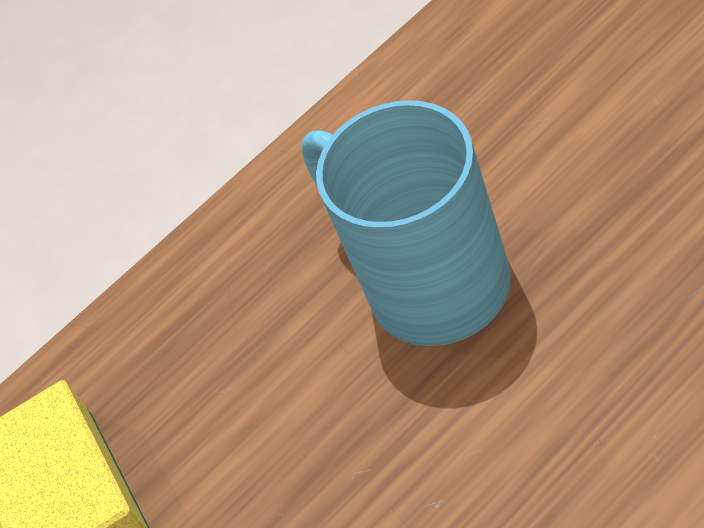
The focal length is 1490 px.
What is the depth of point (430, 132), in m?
0.706
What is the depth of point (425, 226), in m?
0.659
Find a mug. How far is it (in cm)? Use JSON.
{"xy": [427, 252], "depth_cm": 67.3}
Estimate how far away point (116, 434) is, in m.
0.753
